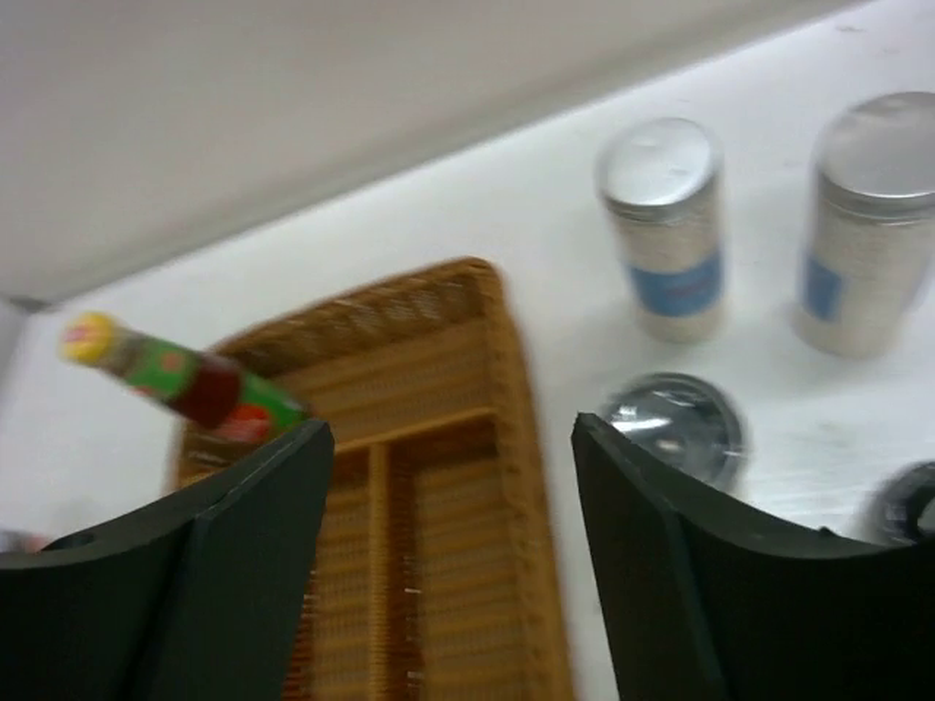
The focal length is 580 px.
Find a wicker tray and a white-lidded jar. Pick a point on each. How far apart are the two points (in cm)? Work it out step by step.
Wicker tray: pixel (433, 602), depth ≈ 37.4 cm
White-lidded jar: pixel (658, 171), depth ≈ 28.2 cm
Offset in the image plane ≈ 27.8 cm
Depth offset = 37.4 - 28.2 = 9.2 cm
Straight-line distance = √(offset in the image plane² + depth offset²) = √(27.8² + 9.2²) = 29.3 cm
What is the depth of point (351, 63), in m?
0.521
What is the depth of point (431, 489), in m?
0.410
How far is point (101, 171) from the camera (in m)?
0.620
